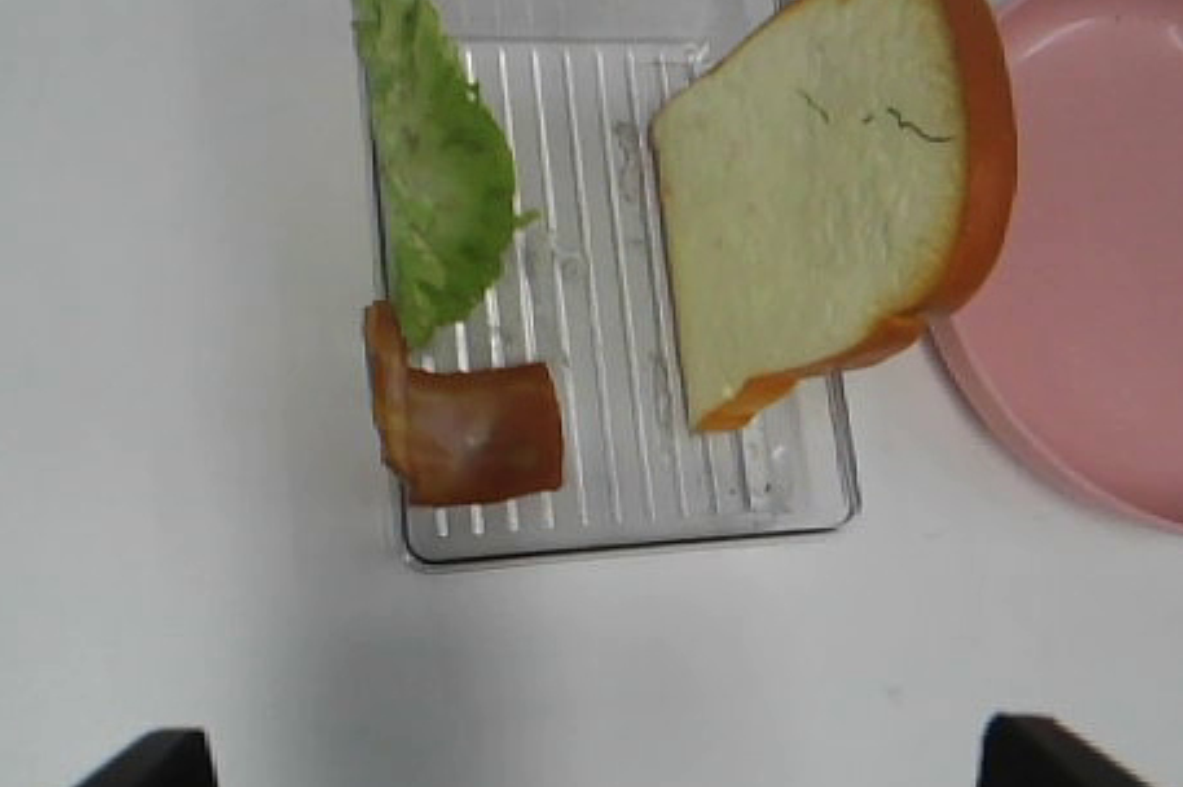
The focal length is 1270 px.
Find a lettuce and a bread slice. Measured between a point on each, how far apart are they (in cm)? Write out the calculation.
Lettuce: at (446, 156), depth ≈ 40.0 cm
Bread slice: at (837, 164), depth ≈ 33.8 cm
Offset in the image plane ≈ 11.2 cm
Depth offset = 40.0 − 33.8 = 6.2 cm
Straight-line distance = √(offset in the image plane² + depth offset²) = √(11.2² + 6.2²) = 12.8 cm
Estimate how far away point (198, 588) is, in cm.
36.7
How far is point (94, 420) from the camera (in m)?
0.37
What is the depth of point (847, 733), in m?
0.41
